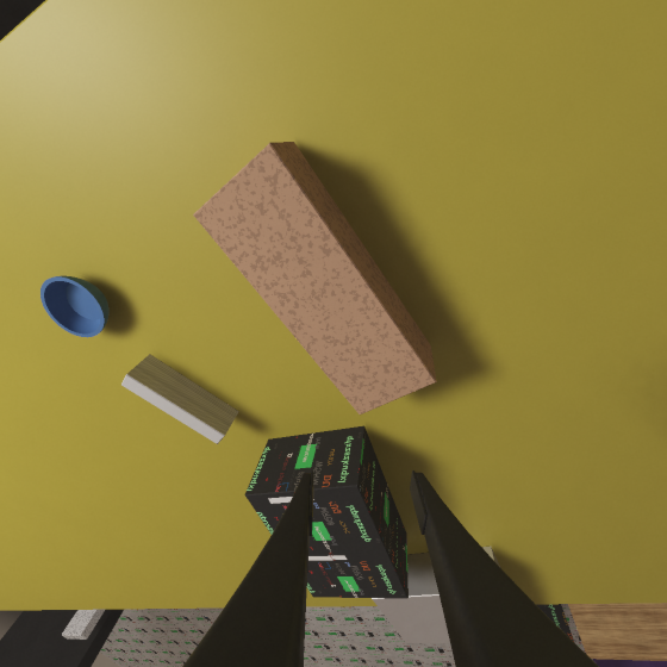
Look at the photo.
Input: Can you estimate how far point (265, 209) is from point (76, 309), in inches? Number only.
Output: 10
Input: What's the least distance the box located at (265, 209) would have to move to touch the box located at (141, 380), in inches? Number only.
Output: 6
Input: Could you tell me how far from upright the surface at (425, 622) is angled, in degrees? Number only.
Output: 90
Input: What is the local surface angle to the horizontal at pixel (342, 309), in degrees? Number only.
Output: 0
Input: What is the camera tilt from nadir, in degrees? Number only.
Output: 31
